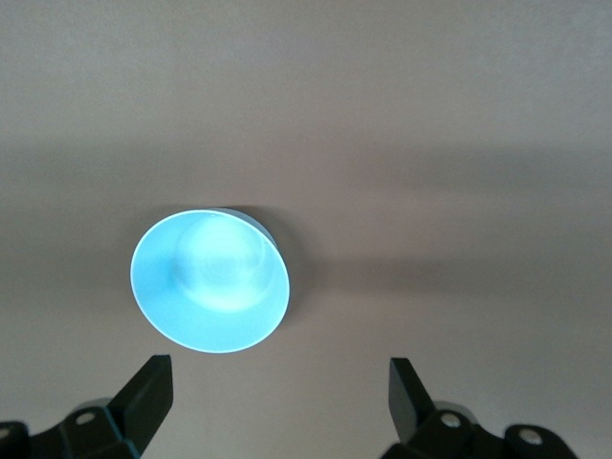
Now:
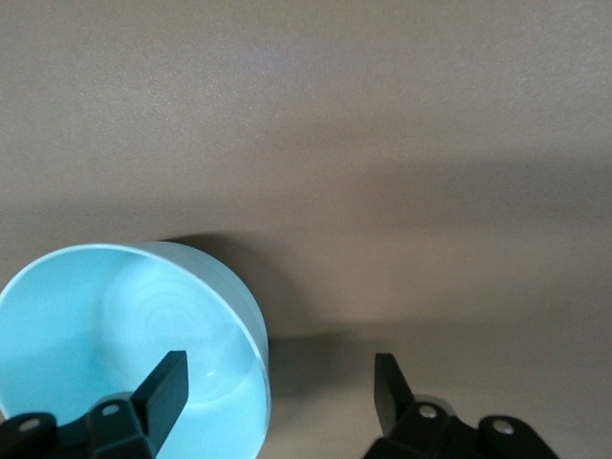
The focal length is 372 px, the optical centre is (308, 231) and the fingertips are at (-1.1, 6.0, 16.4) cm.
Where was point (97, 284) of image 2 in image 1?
[180, 230]
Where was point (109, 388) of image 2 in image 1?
[178, 292]
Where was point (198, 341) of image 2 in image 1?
[238, 267]
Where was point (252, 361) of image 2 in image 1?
[270, 280]
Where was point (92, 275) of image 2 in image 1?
[181, 224]
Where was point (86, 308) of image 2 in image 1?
[171, 243]
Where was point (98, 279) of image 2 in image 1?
[182, 227]
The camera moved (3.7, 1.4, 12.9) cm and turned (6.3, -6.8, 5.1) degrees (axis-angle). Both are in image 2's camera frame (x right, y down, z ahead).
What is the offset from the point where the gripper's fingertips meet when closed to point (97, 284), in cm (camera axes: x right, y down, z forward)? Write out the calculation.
In image 1: (180, 230)
Lens distortion: small
Without the rotation = (180, 230) rotated by (-6.3, 6.8, -5.1) degrees = (229, 280)
Parallax in x = 229 - 97 = 132 px
Pixels from centre = 229 - 308 = -79 px
Depth = (focal length * move right - pixels from centre * move ahead) / parallax = (372 * 3.7 - (-79) * 12.9) / 132 = (1376.4 - (-1019.1)) / 132 = 2395.5 / 132 = 18.1 cm
Right of the camera: about -10.4 cm
Down from the camera: about 2.7 cm
From the fingertips = (right, down, depth) - fingertips = (-10.4, 2.7, 18.1) - (-1.1, 6.0, 16.4) = (-9.3, -3.3, 1.7) cm
Between the fingers? no
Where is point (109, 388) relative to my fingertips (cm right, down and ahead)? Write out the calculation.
In image 1: (178, 292)
Lens distortion: small
Without the rotation = (178, 292) rotated by (-6.3, 6.8, -5.1) degrees = (231, 342)
Parallax in x = 231 - 109 = 122 px
Pixels from centre = 231 - 308 = -77 px
Depth = (focal length * move right - pixels from centre * move ahead) / parallax = (372 * 3.7 - (-77) * 12.9) / 122 = (1376.4 - (-993.3)) / 122 = 2369.7 / 122 = 19.4 cm
Right of the camera: about -10.5 cm
Down from the camera: about 8.3 cm
From the fingertips = (right, down, depth) - fingertips = (-10.5, 8.3, 19.4) - (-1.1, 6.0, 16.4) = (-9.4, 2.3, 3.0) cm
Between the fingers? no
